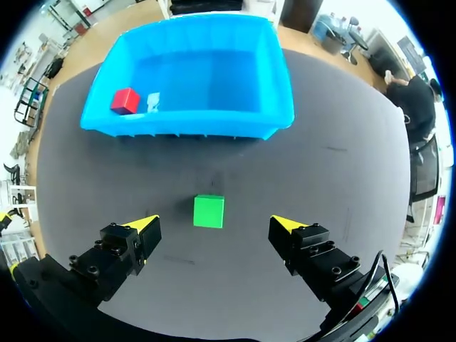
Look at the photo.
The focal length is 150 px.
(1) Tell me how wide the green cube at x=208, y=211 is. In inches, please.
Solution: 1.2 in
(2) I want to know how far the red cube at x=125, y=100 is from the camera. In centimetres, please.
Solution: 15.5 cm
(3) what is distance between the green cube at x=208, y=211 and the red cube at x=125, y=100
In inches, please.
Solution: 6.8 in
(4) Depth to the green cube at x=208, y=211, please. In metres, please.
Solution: 0.143 m
